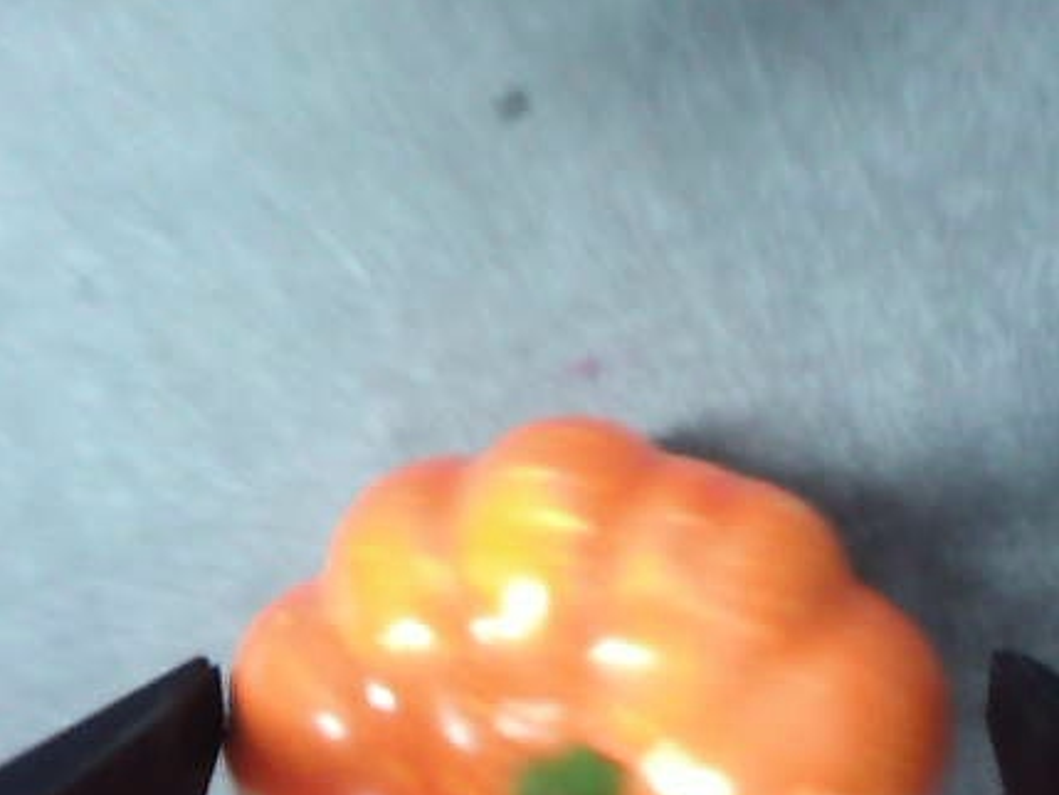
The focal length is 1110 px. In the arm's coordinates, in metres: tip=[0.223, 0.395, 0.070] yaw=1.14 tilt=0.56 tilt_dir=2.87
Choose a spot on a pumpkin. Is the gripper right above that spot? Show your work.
Pumpkin: pixel (588, 598)
Going straight down, the gripper lands at: (616, 691)
Gap right in the picture ≈ -0.002 m
Gap up in the picture ≈ 0.009 m
Picture right, in the arm's axes = (cos(yaw), sin(yaw)) = (cos(1.14), sin(1.14)) = (0.418, 0.909)
Picture up, in the arm's axes = (-sin(yaw), cos(yaw)) = (-0.909, 0.418)
Move = gap right * picture right + gap up * picture up = -0.002 * (0.418, 0.909) + 0.009 * (-0.909, 0.418) = (-0.009, 0.002) m
Target = tip + move = (0.223, 0.395) + (-0.009, 0.002) = (0.214, 0.397) m
Distance to move = sqrt((-0.009)^2 + 0.002^2) = 0.009 m
Lined up (within 0.02 m)? 0.009 < 0.02, so yes
